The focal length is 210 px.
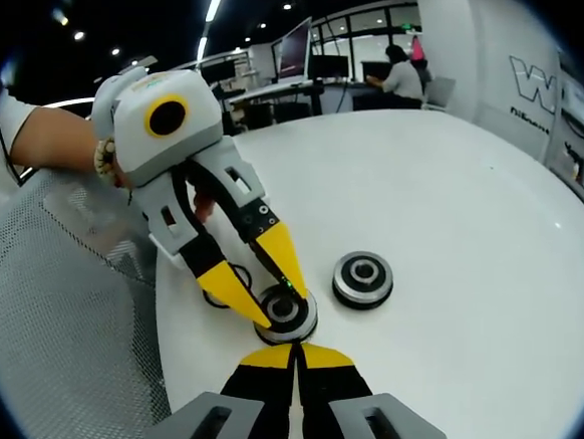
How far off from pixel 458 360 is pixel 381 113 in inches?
29.86

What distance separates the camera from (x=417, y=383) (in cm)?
8.2

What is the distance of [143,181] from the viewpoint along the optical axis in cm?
10.8

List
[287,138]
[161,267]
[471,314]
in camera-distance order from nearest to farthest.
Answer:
1. [471,314]
2. [161,267]
3. [287,138]

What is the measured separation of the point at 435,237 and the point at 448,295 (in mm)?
66

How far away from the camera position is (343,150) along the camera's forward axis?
357 millimetres

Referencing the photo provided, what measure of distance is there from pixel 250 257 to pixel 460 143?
573 mm

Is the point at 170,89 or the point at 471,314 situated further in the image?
the point at 471,314

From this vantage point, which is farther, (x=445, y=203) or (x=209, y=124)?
(x=445, y=203)

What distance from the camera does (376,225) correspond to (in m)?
0.196

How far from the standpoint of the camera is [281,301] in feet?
0.408

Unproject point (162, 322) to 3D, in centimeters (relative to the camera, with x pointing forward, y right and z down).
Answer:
(13.8, -11.0, 8.3)

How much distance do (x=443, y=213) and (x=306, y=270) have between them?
6.76 inches

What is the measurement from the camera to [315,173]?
296mm

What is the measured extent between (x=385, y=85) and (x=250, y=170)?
6.817 feet

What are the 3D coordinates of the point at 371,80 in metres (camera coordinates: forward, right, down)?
(1.761, 0.809, -1.471)

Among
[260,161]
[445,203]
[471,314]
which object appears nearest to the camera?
[471,314]

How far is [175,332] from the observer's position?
0.132m

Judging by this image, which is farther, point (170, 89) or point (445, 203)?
point (445, 203)

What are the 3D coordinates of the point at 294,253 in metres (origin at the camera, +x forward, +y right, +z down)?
(0.127, 0.001, 0.021)

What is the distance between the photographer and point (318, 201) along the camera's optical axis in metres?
0.239

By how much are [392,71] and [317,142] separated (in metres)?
1.797

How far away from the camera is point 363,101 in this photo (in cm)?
171.8
